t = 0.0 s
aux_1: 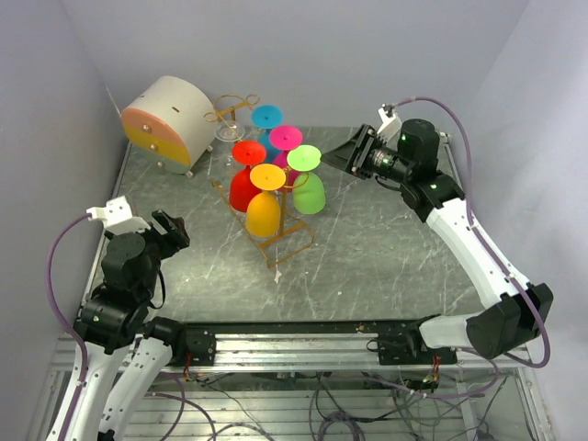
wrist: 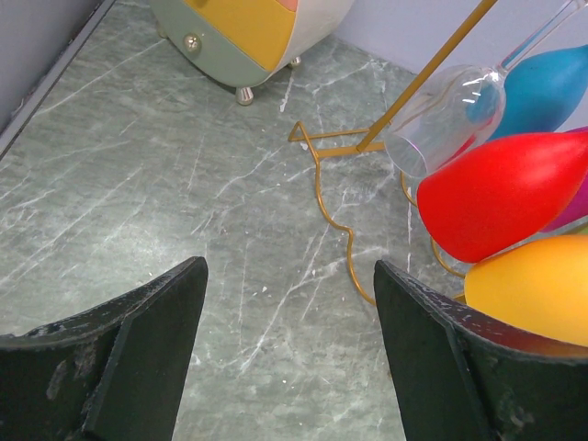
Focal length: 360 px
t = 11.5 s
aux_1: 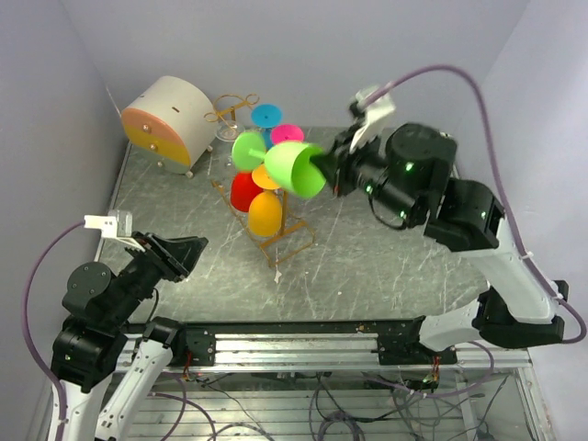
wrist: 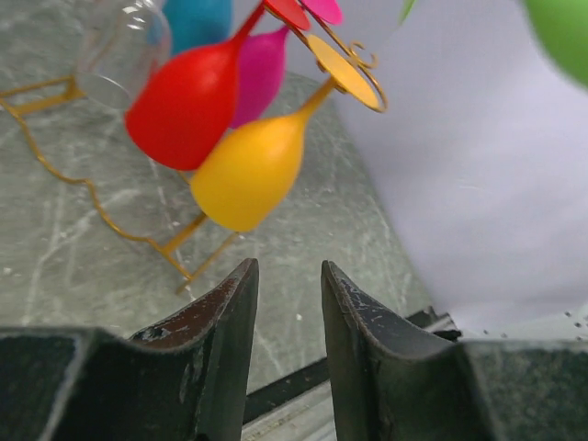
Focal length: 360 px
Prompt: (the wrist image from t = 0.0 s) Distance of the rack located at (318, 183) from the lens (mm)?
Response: 497 millimetres

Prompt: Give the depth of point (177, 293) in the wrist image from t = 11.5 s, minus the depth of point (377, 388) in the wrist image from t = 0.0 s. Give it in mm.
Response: 63 millimetres

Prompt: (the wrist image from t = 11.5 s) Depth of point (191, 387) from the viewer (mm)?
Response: 62 millimetres

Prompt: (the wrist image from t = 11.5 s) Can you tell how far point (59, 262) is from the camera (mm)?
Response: 401 millimetres

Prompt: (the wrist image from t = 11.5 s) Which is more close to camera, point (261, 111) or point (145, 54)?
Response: point (145, 54)

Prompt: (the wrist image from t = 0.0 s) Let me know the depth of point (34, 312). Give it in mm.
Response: 333 millimetres

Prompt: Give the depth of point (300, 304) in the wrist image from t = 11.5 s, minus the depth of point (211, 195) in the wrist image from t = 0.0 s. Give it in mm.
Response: 158 millimetres

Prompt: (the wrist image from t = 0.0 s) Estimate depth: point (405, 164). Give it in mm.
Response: 313 millimetres

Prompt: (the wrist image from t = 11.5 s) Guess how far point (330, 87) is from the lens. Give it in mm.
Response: 280 millimetres

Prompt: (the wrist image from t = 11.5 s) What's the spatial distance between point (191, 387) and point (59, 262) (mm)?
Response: 419 millimetres

